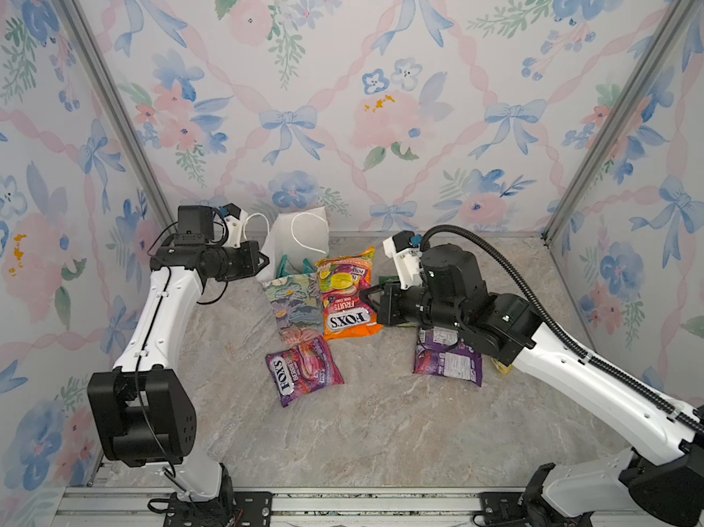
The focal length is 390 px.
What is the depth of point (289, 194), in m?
1.16
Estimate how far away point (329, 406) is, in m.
0.89
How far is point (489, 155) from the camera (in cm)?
105.7
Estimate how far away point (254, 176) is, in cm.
111.3
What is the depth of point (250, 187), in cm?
113.5
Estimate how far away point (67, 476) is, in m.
0.79
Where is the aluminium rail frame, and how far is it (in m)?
(156, 525), 0.742 m
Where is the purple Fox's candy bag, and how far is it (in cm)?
(300, 370), 90.5 cm
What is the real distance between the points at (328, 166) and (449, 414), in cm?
70.4
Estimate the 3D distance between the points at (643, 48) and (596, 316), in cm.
63.3
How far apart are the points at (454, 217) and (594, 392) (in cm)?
85.0
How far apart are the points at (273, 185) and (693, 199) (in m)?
0.96
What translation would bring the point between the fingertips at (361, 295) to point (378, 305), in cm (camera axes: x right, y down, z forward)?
2.8, 1.7, -2.5
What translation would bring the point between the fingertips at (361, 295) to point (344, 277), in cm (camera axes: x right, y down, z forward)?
-3.0, -3.2, 1.7
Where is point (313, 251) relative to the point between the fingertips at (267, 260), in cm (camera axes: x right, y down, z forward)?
10.2, -1.8, -1.7
